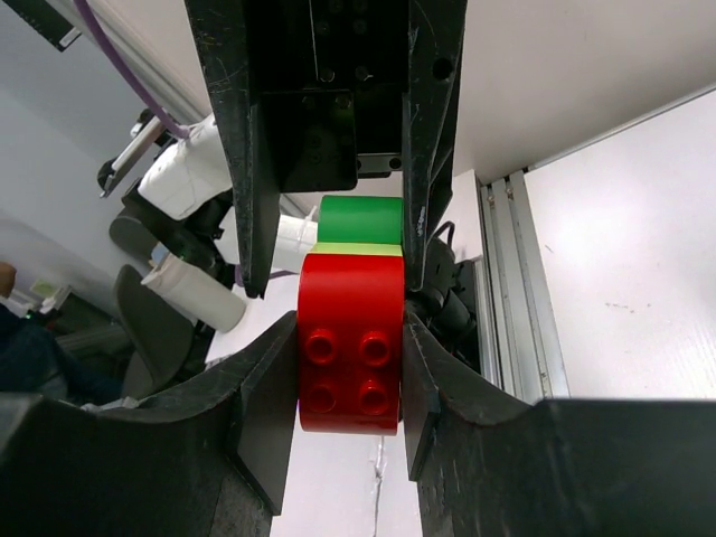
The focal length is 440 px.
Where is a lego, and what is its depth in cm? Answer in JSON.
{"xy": [349, 293], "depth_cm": 13.0}
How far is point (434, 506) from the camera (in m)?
0.08
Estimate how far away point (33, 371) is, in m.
1.89
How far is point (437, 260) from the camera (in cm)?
44.6
